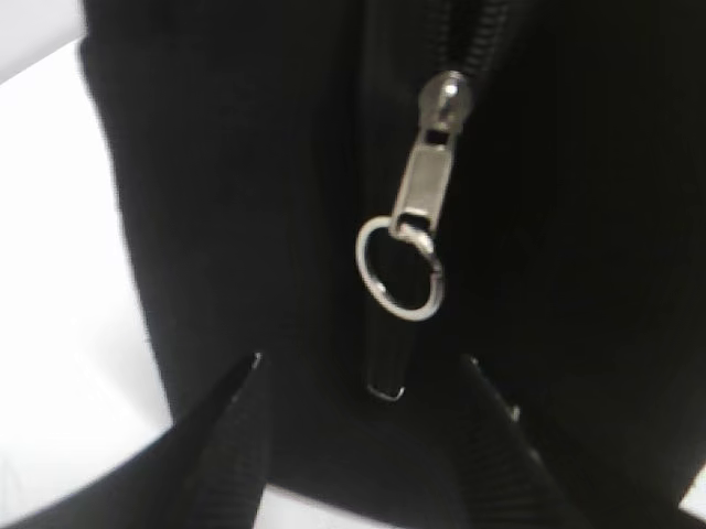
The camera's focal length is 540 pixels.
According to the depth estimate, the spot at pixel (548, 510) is 67 millimeters from the camera.
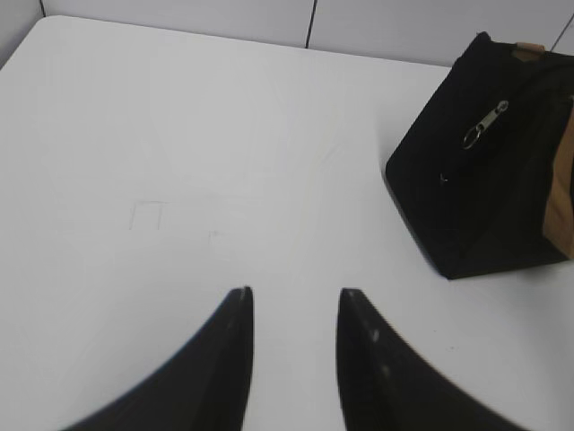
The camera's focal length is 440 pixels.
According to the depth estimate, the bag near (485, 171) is 355 millimeters from the camera.
